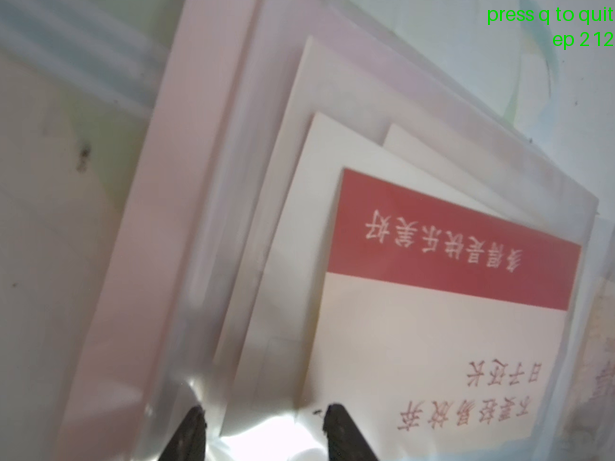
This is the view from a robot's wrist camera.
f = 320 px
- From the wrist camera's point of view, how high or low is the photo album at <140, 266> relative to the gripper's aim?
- Up: 4.6 cm
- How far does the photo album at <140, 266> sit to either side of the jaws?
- Left: 3.4 cm
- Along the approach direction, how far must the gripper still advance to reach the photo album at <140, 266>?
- Roughly 0.9 cm
